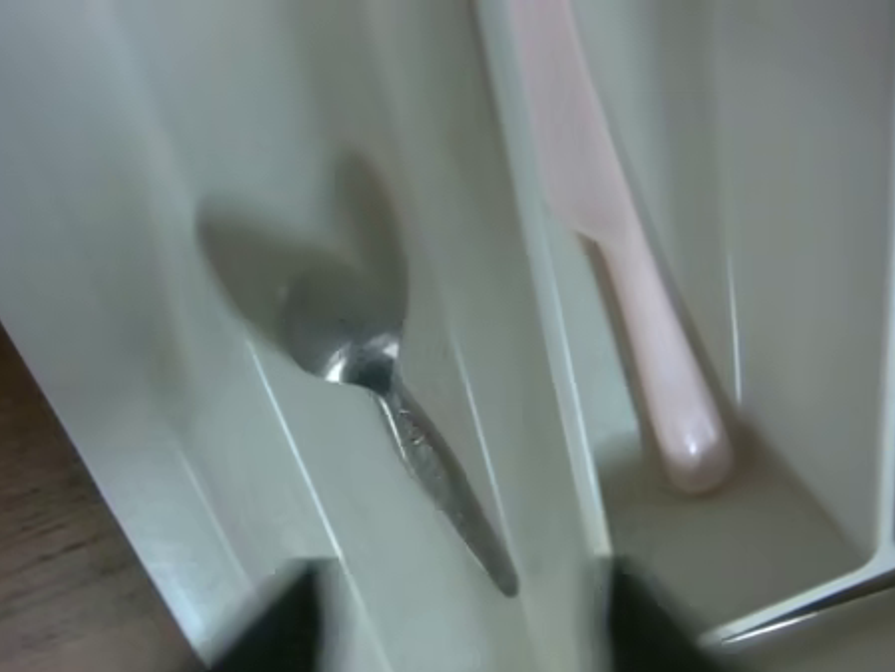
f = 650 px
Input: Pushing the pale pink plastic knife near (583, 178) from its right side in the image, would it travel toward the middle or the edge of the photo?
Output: The middle.
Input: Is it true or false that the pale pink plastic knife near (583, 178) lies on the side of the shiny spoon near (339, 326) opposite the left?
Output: True.
